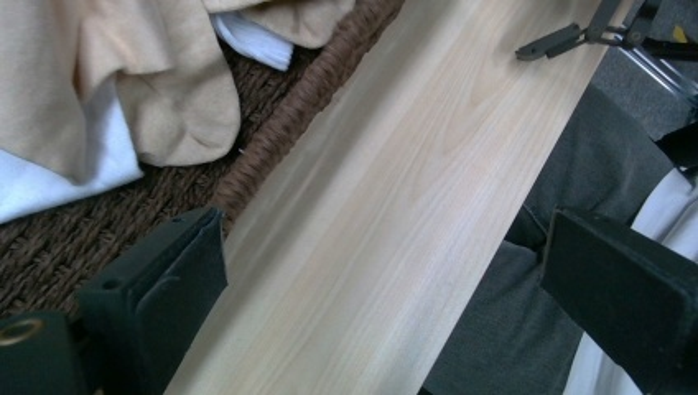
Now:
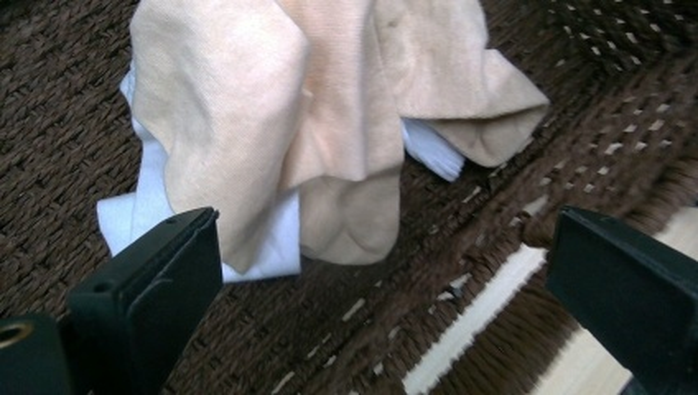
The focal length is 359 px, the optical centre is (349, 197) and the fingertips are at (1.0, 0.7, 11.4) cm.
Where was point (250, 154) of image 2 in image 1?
out of view
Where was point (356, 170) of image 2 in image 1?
[156, 59]
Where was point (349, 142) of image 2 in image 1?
[136, 29]
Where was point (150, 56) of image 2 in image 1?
out of view
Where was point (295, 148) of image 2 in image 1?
[83, 46]
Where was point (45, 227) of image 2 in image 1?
out of view
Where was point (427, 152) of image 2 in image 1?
[254, 46]
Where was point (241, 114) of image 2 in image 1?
out of view
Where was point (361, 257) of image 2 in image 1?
[206, 154]
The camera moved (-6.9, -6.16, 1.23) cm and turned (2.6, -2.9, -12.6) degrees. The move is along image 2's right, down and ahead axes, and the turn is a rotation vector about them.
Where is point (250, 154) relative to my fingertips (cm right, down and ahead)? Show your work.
Same point in image 1: out of view, so can't triangulate
Depth by eye ≈ 12.3 cm
Right of the camera = (x − centre x) × depth / focal length = (250 − 349) × 12.3 / 359 = -3.4 cm
Down from the camera = (y − centre y) × depth / focal length = (154 − 197) × 12.3 / 359 = -1.5 cm
From the fingertips = (right, down, depth) − fingertips = (-3.4, -1.5, 12.3) − (1.0, 0.7, 11.4) = (-4.4, -2.2, 0.9) cm
Is that point where the fingertips would close? no
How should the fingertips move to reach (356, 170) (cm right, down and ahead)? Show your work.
Same point in image 1: (156, 59)
Lens distortion: small
Without the rotation = (156, 59) rotated by (-2.6, 2.9, 12.6) degrees = (213, 45)
Parallax in x = 213 − 356 = -143 px
Pixels from centre = 213 − 349 = -136 px
Depth = (focal length × move right − pixels from centre × move ahead) / parallax = (359 × (-6.9) − (-136) × 1.23) / (-143) = (-2477.1 − (-167.28)) / (-143) = -2309.82 / (-143) = 16.2 cm
Right of the camera = (x − centre x) × depth / focal length = (356 − 349) × 16.2 / 359 = 0.3 cm
Down from the camera = (y − centre y) × depth / focal length = (170 − 197) × 16.2 / 359 = -1.2 cm
From the fingertips = (right, down, depth) − fingertips = (0.3, -1.2, 16.2) − (1.0, 0.7, 11.4) = (-0.7, -1.9, 4.8) cm
Is that point where the fingertips would close? no
